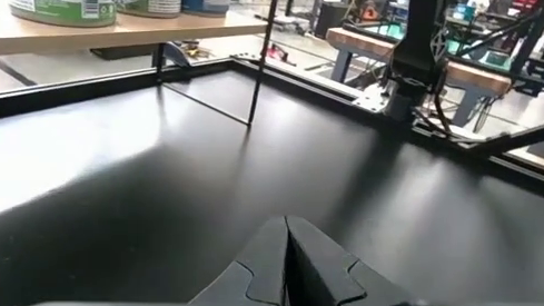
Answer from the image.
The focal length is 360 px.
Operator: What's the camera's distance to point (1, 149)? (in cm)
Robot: around 36.4 centimetres
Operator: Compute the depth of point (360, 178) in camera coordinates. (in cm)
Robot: around 46.9 centimetres
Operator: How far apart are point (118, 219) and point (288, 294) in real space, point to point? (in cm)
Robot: around 26.1 centimetres
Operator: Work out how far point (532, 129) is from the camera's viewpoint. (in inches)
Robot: around 21.6 inches
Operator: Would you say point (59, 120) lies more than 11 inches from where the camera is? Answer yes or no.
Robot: yes
